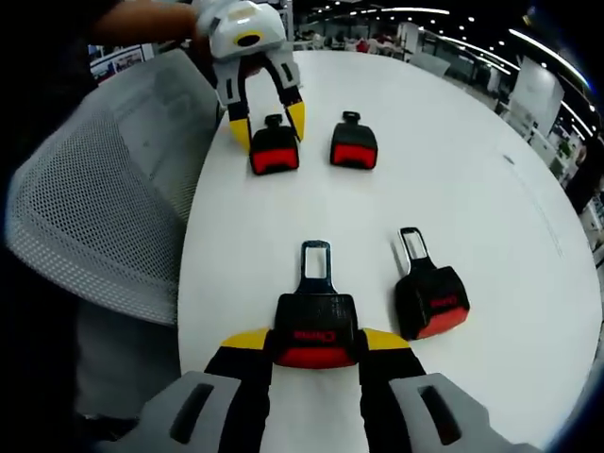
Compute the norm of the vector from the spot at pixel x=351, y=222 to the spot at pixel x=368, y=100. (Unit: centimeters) 34.5 cm
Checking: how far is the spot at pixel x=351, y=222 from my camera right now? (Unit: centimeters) 18.1 cm
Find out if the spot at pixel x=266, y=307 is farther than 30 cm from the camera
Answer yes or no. no
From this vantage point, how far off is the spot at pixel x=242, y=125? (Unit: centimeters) 20.3 cm
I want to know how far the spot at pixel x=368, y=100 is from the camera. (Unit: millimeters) 356 mm
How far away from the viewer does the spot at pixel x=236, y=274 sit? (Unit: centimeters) 15.5 cm
